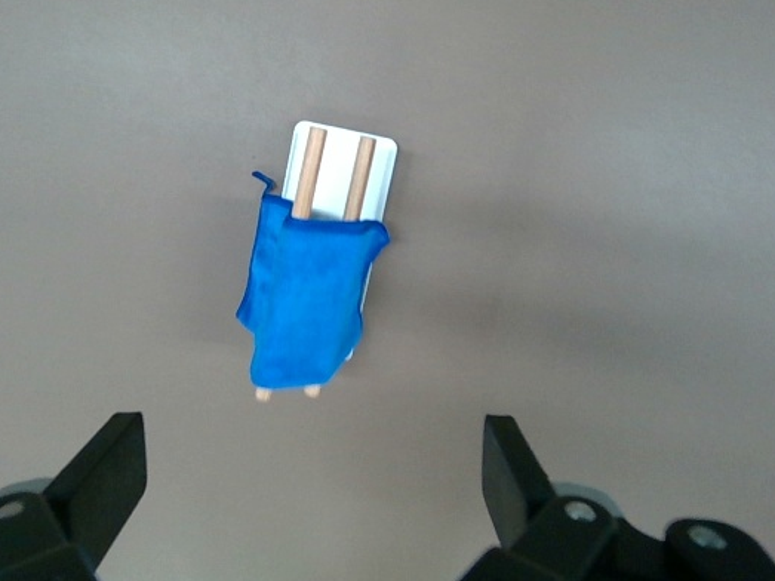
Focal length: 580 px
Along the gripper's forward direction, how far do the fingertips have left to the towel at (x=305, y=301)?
32.8 centimeters
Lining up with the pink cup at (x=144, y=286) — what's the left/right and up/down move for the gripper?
Not in view
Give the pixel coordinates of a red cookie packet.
Not found
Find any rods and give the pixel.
(x=310, y=177)
